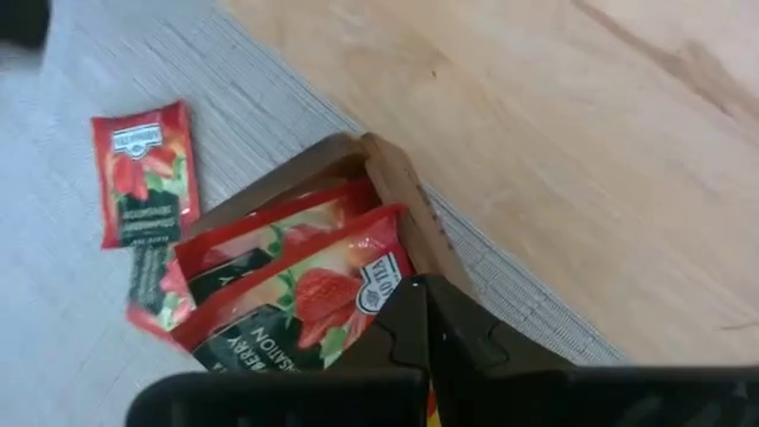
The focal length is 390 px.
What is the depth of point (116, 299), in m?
0.227
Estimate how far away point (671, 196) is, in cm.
14.8
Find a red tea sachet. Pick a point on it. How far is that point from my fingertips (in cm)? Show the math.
Where the fingertips would meet: at (418, 284), depth ≈ 11.0 cm
Red tea sachet: at (144, 146), depth ≈ 20.8 cm
Forward = object depth - fingertip depth = 20.8 - 11.0 = 9.8 cm
Right of the fingertips ≈ -14.0 cm
Down from the fingertips ≈ -5.8 cm
Total distance = √(forward² + right² + down²) = √(9.8² + (-14.0)² + (-5.8)²) = 18.0 cm
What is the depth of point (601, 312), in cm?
15.6
